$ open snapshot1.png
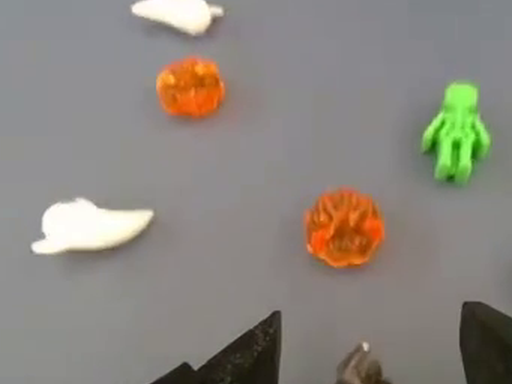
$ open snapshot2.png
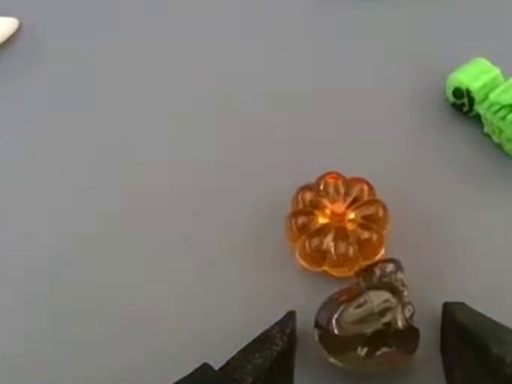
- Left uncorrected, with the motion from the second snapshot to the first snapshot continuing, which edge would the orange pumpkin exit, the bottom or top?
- Top.
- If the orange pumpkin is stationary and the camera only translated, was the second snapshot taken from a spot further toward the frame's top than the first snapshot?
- Yes.
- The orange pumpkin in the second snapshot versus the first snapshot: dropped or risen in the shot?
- Dropped.
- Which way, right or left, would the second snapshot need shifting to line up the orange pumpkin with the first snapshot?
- Left.
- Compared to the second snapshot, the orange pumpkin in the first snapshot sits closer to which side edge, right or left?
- Left.
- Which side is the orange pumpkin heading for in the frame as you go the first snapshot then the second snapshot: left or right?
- Right.
